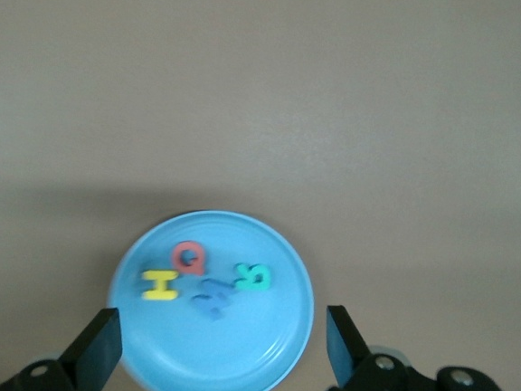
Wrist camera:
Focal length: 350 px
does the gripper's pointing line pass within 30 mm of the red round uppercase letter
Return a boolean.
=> false
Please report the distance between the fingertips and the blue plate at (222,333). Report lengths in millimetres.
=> The gap is 219 mm.
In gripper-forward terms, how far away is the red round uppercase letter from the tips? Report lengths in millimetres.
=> 184 mm forward.
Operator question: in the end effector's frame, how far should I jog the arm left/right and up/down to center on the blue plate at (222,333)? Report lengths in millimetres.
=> You'd move 13 mm left and 117 mm down.
